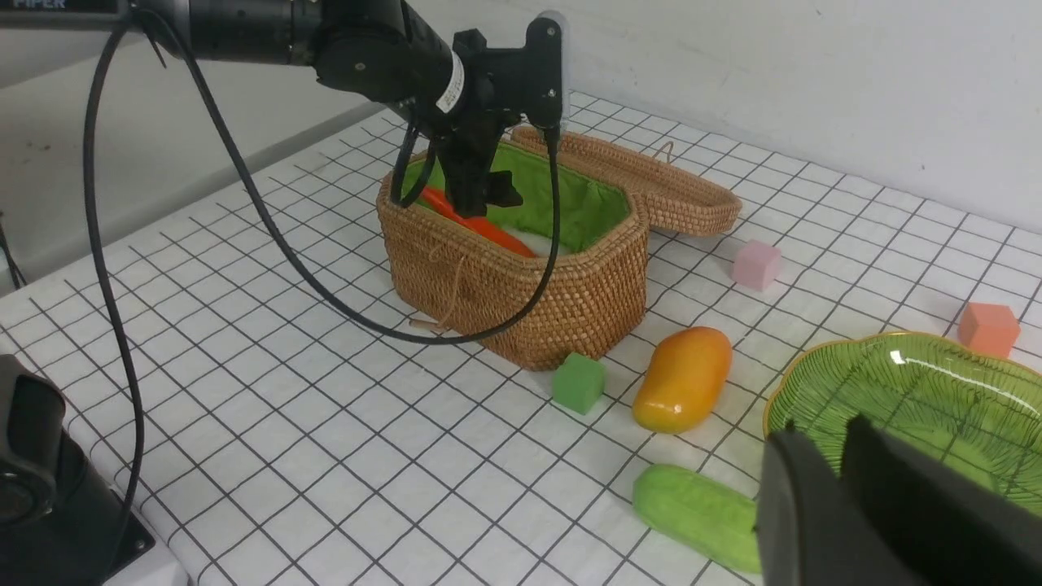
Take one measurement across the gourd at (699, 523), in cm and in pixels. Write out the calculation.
Real size ≈ 5.0 cm
Endpoints: (688, 545), (719, 484)
Size in pixels = sqrt((719 - 688)^2 + (545 - 484)^2) = 68 px
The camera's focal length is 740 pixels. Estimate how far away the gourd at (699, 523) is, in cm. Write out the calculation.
Depth = focal length * real size / size in pixels = 740 * 5.0 / 68 = 54.4 cm
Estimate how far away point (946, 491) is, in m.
0.09
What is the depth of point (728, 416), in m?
0.65
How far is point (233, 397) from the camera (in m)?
0.70
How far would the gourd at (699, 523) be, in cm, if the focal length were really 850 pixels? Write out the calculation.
Depth = focal length * real size / size in pixels = 850 * 5.0 / 68 = 62.5 cm
